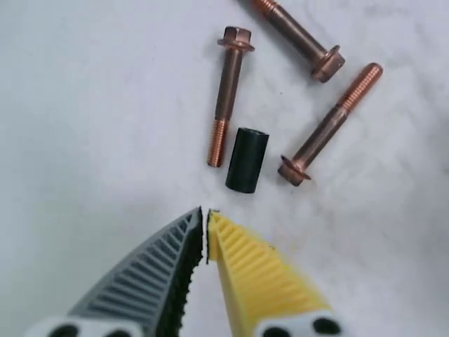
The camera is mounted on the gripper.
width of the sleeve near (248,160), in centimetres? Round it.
It measures about 2 cm.
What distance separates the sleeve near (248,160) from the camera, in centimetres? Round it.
Looks like 17 cm.
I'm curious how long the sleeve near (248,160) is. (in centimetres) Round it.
4 cm, roughly.
